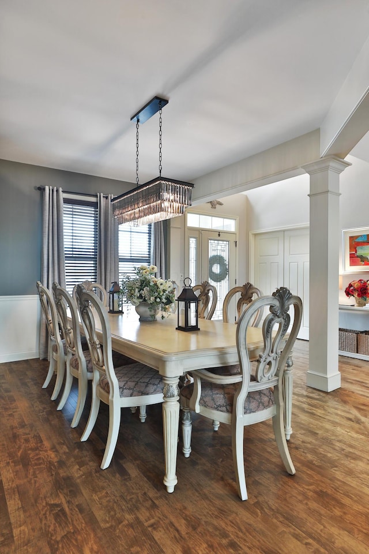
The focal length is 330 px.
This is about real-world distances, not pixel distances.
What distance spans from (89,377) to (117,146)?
2.71 metres

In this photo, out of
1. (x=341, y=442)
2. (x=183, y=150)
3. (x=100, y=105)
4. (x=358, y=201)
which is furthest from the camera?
(x=358, y=201)

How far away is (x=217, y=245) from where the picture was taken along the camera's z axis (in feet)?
21.2

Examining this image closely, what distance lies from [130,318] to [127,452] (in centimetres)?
138

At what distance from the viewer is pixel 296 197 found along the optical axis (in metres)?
5.96

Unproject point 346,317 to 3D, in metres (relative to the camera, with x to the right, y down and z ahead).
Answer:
(2.51, 0.63, 5.12)

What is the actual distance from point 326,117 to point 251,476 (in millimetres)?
3069

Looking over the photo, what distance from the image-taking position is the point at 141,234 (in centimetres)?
561

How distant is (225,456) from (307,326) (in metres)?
4.14

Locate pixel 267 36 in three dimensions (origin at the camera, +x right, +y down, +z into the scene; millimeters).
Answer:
(524, -1515, 2080)

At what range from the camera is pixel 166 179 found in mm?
2961

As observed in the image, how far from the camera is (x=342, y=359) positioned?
4.66m

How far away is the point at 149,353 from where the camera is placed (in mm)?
1892

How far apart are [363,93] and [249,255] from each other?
4826 mm

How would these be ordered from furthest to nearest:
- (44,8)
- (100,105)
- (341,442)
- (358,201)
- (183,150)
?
1. (358,201)
2. (183,150)
3. (100,105)
4. (341,442)
5. (44,8)

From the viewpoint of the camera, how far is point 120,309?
3.86 meters

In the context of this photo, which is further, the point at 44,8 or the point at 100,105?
the point at 100,105

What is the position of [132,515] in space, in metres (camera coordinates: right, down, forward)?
(-0.25, 1.16, 1.61)

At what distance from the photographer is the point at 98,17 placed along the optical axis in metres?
1.93

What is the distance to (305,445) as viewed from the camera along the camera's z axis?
7.50 ft

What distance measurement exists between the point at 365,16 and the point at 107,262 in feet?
13.5

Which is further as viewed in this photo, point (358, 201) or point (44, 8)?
point (358, 201)

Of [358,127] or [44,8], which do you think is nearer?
[44,8]
